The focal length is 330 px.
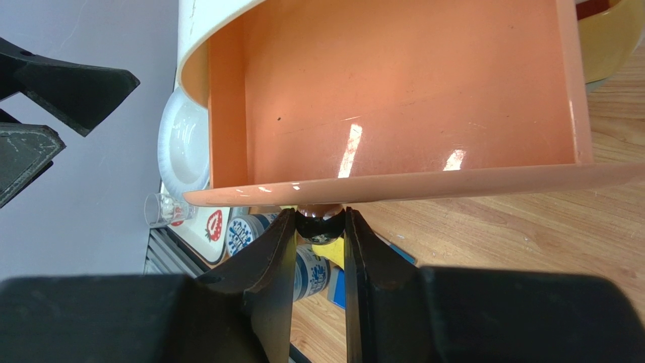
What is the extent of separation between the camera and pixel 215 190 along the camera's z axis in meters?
0.126

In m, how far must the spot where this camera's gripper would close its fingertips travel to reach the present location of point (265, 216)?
0.293

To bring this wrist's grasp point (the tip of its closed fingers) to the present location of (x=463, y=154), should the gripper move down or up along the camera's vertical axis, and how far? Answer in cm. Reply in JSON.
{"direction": "up", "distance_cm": 2.8}

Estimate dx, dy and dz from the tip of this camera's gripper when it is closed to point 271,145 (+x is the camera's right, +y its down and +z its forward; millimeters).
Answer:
(-28, -38, 53)

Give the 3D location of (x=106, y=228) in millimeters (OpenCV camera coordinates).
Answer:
(-456, 103, 693)

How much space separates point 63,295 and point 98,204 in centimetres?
76.5

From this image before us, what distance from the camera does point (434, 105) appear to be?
0.140 meters

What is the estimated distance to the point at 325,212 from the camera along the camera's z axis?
137 mm

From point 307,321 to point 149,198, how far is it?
367mm

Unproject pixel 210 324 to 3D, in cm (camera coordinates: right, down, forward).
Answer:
(-1.5, 2.1, 4.6)

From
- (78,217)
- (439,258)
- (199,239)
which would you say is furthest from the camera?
(78,217)

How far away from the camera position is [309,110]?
0.182m

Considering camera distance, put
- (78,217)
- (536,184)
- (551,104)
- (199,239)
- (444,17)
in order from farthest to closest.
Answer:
(78,217), (199,239), (444,17), (551,104), (536,184)

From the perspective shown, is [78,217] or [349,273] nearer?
[349,273]

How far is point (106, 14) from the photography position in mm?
571

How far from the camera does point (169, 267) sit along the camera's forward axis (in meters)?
0.695

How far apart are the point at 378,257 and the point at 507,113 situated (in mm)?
79

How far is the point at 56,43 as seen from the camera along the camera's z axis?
1.772 feet

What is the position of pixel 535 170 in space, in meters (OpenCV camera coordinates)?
(0.058, -0.003, 0.086)

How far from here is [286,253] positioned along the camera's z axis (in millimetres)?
108

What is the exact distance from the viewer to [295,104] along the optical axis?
0.621 feet

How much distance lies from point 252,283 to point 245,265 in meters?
0.014

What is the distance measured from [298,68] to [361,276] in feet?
0.470

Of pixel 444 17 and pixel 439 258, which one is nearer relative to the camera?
pixel 444 17

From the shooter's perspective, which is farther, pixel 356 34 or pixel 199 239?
pixel 199 239

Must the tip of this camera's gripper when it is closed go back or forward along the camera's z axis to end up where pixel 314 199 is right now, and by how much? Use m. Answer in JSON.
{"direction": "back", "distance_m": 0.045}

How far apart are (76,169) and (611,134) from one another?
2.561ft
